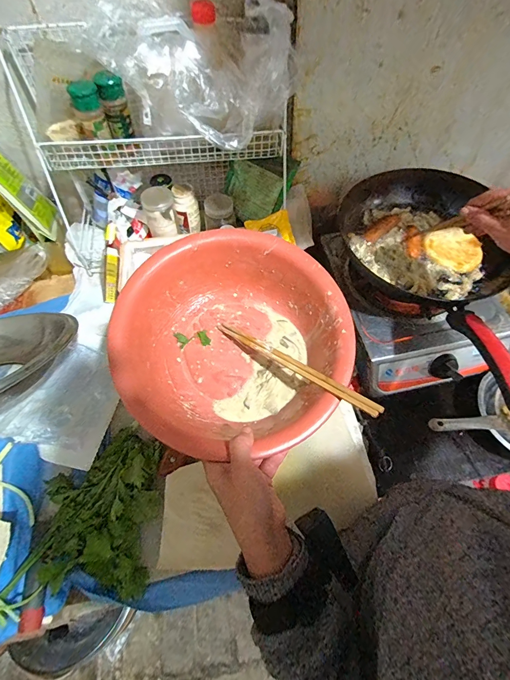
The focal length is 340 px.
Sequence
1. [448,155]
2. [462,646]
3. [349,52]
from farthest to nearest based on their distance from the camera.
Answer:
[448,155]
[349,52]
[462,646]

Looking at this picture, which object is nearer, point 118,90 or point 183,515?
point 183,515

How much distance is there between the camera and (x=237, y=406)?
1.443 ft

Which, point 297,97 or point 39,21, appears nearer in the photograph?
point 39,21

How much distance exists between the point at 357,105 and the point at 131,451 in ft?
2.35

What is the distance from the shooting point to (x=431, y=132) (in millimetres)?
705

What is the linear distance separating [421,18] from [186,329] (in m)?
0.62

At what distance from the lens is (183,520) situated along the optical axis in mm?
442

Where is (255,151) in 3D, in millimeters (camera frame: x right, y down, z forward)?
(1, -324, 579)

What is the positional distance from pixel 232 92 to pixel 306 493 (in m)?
0.53

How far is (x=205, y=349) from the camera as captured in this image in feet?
1.52

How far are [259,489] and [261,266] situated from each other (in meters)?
0.28

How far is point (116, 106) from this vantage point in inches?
20.47

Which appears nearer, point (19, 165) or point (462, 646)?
point (462, 646)

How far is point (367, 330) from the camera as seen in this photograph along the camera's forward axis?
64.4 centimetres

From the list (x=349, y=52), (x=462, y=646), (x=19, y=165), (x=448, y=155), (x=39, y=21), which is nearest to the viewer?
(x=462, y=646)

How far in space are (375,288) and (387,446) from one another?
31.0cm

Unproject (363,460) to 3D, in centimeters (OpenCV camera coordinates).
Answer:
(16.2, 17.9, 49.9)

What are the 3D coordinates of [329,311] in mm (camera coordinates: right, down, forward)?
(93, -36, 418)

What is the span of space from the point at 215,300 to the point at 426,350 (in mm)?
410

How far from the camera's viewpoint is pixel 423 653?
19.9 cm

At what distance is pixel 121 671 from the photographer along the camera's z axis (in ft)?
3.55

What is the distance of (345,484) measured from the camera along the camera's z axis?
1.485 ft
